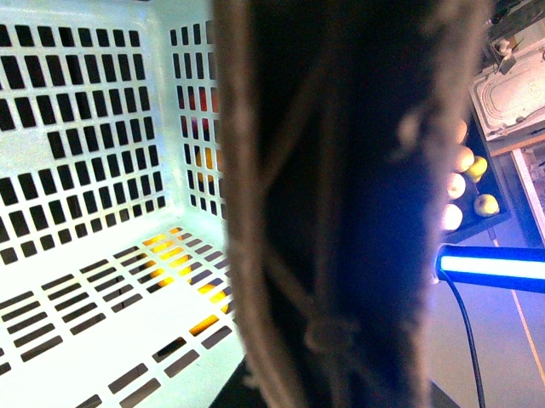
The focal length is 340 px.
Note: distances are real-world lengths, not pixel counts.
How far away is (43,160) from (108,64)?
91mm

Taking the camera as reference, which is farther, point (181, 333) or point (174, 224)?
point (174, 224)

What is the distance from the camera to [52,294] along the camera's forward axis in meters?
0.266

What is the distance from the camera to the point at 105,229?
0.998ft

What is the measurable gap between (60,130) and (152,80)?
0.283ft

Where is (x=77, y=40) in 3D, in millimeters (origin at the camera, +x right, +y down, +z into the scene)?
(-144, -125, 249)

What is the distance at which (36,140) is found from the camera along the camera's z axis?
0.251 m

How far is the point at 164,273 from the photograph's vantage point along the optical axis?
286mm

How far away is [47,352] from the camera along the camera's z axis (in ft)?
0.733

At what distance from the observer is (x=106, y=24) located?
0.855 feet

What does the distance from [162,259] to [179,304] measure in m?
0.057

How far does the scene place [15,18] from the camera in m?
0.224

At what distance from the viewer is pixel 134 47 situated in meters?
0.280

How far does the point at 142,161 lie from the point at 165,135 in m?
0.033

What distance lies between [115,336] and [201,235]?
0.386 feet

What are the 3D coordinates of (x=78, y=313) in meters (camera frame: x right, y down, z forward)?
(-0.145, 0.078, 0.253)

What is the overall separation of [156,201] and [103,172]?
0.186ft

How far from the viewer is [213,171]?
0.301 m

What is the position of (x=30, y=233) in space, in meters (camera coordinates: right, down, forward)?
(-0.192, 0.019, 0.267)
